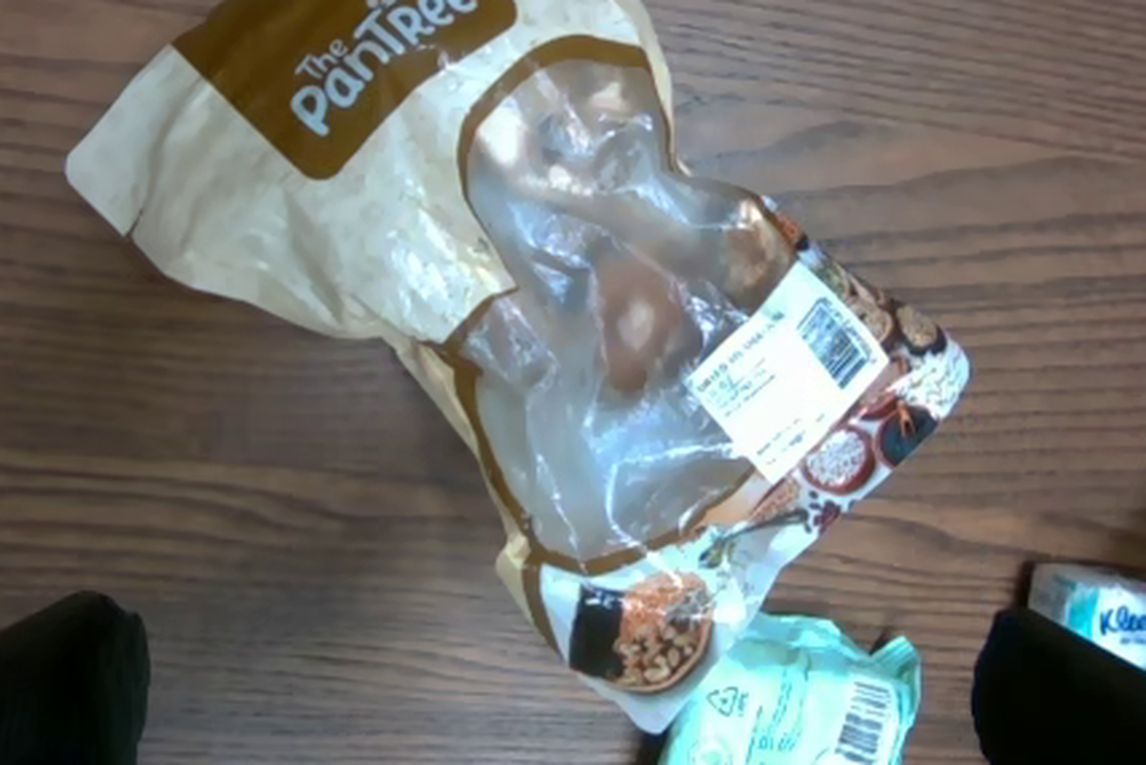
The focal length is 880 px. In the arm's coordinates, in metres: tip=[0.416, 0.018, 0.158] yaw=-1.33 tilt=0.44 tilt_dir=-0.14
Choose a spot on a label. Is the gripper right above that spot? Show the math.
Label: pixel (787, 363)
Going straight down, the gripper lands at: (457, 439)
Gap right in the picture: about 0.086 m
Gap up in the picture: about 0.021 m
Picture right, in the arm's axes = (cos(yaw), sin(yaw)) = (cos(-1.33), sin(-1.33)) = (0.238, -0.971)
Picture up, in the arm's axes = (-sin(yaw), cos(yaw)) = (0.971, 0.238)
Move = gap right * picture right + gap up * picture up = 0.086 * (0.238, -0.971) + 0.021 * (0.971, 0.238) = (0.041, -0.079) m
Target = tip + move = (0.416, 0.018) + (0.041, -0.079) = (0.457, -0.061) m
Distance to move = sqrt(0.041^2 + (-0.079)^2) = 0.089 m
Lined up (within 0.02 m)? 0.089 >= 0.02, so no
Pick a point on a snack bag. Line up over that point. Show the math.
Snack bag: pixel (414, 148)
Going straight down, the gripper lands at: (457, 439)
Gap right in the picture: about -0.012 m
Gap up in the picture: about 0.072 m
Picture right, in the arm's axes = (cos(yaw), sin(yaw)) = (cos(-1.33), sin(-1.33)) = (0.238, -0.971)
Picture up, in the arm's axes = (-sin(yaw), cos(yaw)) = (0.971, 0.238)
Move = gap right * picture right + gap up * picture up = -0.012 * (0.238, -0.971) + 0.072 * (0.971, 0.238) = (0.067, 0.029) m
Target = tip + move = (0.416, 0.018) + (0.067, 0.029) = (0.483, 0.047) m
Distance to move = sqrt(0.067^2 + 0.029^2) = 0.073 m
Lined up before moving (within 0.02 m)? 0.073 >= 0.02, so no
